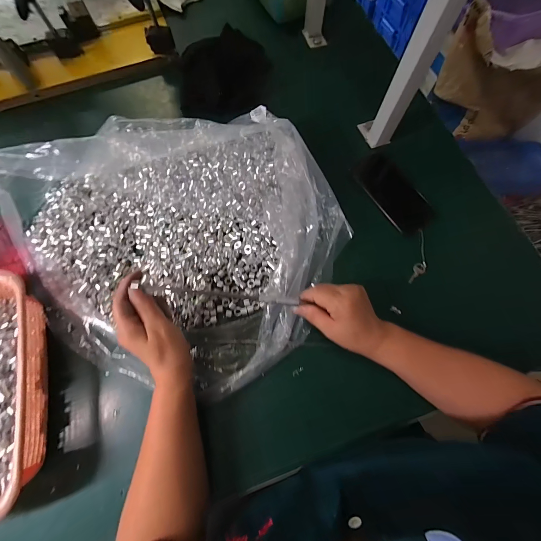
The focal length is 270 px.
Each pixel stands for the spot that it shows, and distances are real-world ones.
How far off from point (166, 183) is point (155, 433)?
36.0cm

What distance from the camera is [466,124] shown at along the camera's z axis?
116.8cm

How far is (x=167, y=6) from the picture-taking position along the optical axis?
61.6 centimetres

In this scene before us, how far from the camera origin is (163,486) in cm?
29.2

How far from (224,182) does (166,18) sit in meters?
0.480

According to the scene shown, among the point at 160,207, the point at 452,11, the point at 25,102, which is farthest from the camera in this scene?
the point at 25,102

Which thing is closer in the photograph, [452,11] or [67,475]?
[452,11]

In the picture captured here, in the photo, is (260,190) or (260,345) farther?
(260,190)

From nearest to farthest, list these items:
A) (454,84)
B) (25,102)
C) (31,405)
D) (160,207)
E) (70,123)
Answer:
(31,405) → (160,207) → (25,102) → (70,123) → (454,84)

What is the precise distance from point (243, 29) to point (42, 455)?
0.841m

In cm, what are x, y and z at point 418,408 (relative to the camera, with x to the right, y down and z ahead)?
(20.3, 18.9, 37.2)

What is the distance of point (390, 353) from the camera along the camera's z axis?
0.355m

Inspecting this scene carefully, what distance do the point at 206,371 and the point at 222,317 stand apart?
8.0 cm

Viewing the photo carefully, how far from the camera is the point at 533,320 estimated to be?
451mm

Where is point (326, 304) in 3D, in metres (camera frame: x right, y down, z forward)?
(0.073, 0.044, 0.356)

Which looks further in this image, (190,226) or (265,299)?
(190,226)

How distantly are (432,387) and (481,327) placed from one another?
27.0 cm

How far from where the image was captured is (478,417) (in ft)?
1.093

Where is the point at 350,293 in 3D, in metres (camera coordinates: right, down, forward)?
(0.103, 0.030, 0.354)

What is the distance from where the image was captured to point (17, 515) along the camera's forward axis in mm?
332

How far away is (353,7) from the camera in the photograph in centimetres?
60.7

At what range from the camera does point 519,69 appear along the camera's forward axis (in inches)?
35.55

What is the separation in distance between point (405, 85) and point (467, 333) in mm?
478
